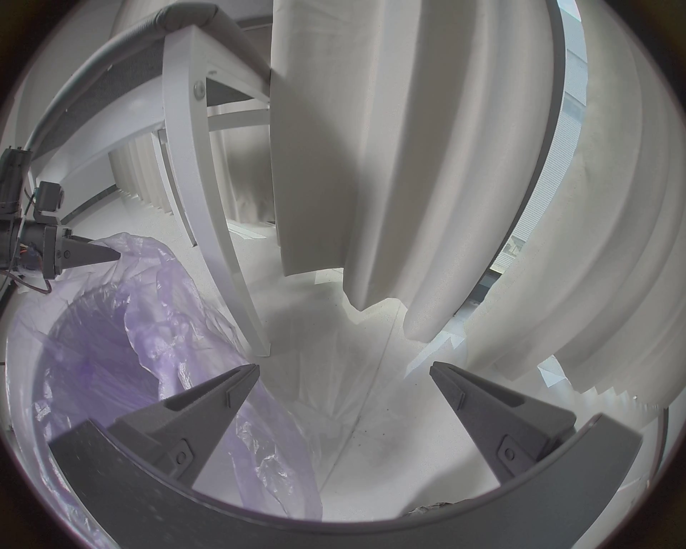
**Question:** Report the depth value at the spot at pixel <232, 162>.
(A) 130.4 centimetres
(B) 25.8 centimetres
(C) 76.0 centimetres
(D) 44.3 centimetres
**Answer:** D

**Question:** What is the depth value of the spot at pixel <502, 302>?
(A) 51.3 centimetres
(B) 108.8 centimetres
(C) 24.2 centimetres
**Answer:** C

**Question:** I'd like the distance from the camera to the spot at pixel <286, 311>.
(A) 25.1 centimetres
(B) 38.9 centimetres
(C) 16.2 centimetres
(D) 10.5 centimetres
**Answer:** B

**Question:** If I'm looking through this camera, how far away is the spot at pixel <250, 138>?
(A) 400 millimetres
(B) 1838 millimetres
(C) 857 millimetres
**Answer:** A

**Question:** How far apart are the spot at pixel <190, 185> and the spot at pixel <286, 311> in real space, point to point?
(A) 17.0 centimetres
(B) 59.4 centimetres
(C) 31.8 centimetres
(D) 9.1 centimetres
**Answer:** C

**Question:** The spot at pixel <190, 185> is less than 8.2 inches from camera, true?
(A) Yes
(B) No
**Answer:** A

